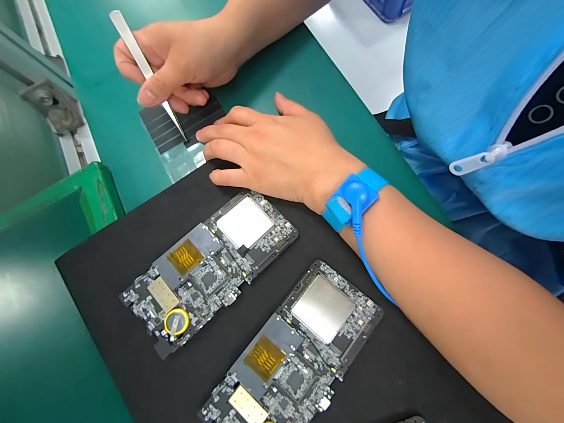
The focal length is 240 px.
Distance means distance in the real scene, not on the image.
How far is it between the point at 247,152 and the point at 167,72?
4.39 inches

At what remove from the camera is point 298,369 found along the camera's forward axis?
19.9 centimetres

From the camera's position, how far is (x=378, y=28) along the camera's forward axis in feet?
3.566

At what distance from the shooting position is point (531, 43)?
0.149 m

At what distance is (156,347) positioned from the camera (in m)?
0.205

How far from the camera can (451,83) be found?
0.631 ft

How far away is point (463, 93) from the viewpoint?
0.602 ft

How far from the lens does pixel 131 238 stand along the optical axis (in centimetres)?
23.7

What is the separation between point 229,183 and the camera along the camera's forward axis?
9.29 inches

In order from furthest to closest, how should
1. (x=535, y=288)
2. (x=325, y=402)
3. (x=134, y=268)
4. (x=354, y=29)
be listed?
1. (x=354, y=29)
2. (x=134, y=268)
3. (x=325, y=402)
4. (x=535, y=288)

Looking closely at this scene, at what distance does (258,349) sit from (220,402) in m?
0.047

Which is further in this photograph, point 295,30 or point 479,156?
point 295,30

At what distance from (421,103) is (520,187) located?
0.106 meters

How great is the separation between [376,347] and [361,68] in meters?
1.270

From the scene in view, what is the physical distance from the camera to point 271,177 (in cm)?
22.4

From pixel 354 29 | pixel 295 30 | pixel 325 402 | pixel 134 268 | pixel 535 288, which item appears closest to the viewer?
pixel 535 288

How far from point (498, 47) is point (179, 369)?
13.43 inches

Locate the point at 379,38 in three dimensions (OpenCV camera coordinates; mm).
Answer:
(440, -785, 1108)

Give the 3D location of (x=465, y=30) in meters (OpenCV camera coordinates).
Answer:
(0.135, -0.133, 0.179)

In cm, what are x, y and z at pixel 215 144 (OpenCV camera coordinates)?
(-6.4, -6.5, 23.4)

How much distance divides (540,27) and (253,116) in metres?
0.206

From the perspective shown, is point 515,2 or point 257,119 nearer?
point 515,2

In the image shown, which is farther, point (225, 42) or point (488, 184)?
point (225, 42)
